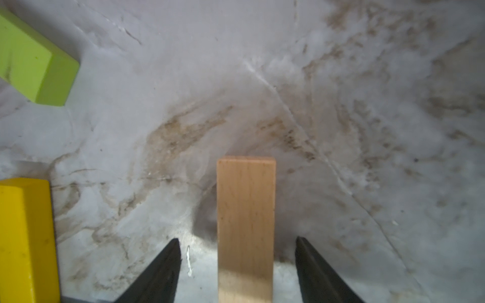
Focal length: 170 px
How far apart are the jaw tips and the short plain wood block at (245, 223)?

Close to 0.019 m.

